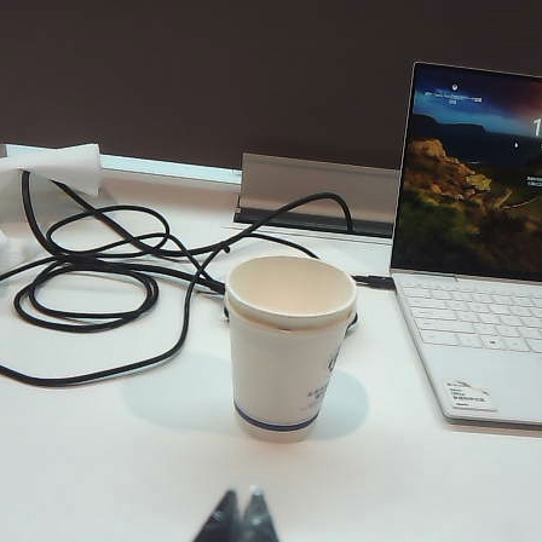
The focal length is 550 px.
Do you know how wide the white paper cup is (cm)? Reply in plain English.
Measured across, the white paper cup comes to 6.0cm.

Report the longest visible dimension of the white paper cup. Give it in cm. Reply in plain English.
Tip to tip, the white paper cup measures about 10.9cm.

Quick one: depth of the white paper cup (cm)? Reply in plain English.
The depth of the white paper cup is 28.5cm.

